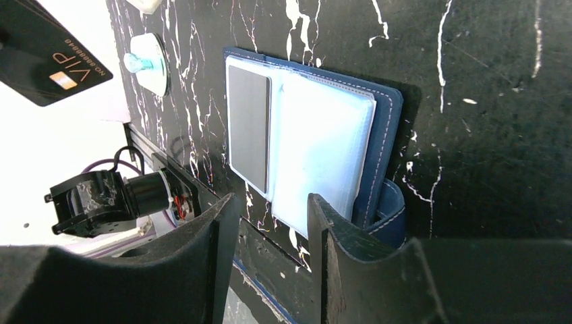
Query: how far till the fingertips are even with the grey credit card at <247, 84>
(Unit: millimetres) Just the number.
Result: 91
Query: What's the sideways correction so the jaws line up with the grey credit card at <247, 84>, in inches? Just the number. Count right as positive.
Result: -0.7
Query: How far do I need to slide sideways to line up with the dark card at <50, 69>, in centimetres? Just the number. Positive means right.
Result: -12.2
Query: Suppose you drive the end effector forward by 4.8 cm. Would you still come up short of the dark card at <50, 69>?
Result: Yes.
